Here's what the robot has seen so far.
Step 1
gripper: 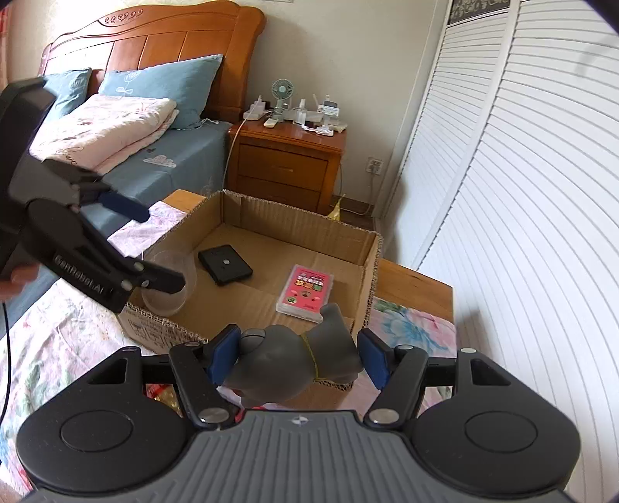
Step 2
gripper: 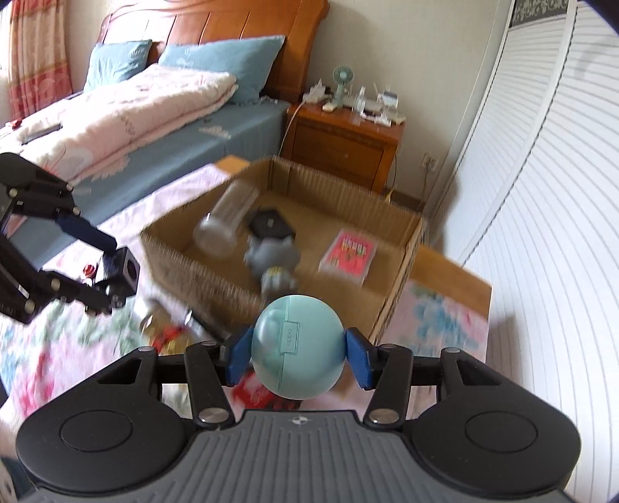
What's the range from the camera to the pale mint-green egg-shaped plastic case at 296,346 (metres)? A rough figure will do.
0.11 metres

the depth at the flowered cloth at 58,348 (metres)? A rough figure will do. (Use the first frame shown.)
0.25 metres

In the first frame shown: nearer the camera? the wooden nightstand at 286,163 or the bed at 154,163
The bed

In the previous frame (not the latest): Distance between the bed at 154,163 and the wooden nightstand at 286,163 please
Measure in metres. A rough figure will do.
0.53 metres

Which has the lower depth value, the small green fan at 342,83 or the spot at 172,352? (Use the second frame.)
The spot at 172,352

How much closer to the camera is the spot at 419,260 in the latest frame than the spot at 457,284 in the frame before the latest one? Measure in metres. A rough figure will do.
0.17 metres

